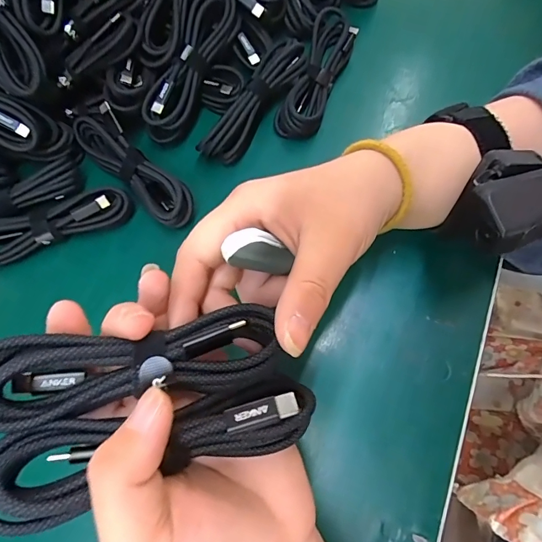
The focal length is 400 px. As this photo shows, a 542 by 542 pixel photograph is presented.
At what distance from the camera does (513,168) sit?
0.195 meters

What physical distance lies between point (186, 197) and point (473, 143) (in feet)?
0.591

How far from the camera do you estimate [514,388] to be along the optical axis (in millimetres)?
337

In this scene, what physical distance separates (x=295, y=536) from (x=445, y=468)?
0.415ft

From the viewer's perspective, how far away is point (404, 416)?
24.1 cm

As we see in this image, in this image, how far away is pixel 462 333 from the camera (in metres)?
0.257

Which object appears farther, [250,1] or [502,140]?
[250,1]

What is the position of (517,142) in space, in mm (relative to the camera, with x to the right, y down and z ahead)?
(132, -69, 213)

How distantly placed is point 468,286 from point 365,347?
3.14 inches

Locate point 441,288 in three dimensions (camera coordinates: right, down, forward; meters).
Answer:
(0.114, 0.012, 0.266)

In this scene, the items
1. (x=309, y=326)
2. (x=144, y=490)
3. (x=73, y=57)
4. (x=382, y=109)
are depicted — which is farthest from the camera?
(x=382, y=109)

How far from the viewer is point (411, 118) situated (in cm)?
31.3

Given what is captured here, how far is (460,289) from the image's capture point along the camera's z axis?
10.38 inches

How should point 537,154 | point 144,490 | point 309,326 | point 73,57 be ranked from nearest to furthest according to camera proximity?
point 144,490 → point 309,326 → point 537,154 → point 73,57

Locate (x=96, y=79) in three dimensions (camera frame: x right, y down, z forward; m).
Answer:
(-0.132, -0.145, 0.301)

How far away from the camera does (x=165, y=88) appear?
0.285m

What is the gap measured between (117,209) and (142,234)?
0.024 meters

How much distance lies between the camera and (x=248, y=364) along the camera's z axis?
0.157 m

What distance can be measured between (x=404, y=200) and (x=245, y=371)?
0.117 m

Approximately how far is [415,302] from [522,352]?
0.215 m

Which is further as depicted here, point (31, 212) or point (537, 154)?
point (31, 212)

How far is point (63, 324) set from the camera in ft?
0.501

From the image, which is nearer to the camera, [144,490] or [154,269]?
[144,490]
